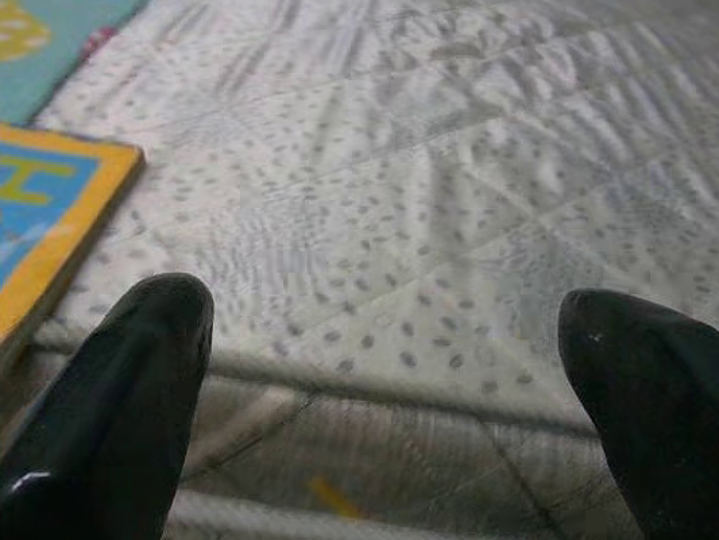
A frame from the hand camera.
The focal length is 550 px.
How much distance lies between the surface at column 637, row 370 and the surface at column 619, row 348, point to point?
0.2 inches.
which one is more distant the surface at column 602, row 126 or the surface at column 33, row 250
The surface at column 602, row 126.
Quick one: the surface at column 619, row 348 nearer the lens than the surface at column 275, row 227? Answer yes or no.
Yes.
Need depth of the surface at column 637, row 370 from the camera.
3.0 inches.
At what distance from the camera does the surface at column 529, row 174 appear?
14.5 inches.
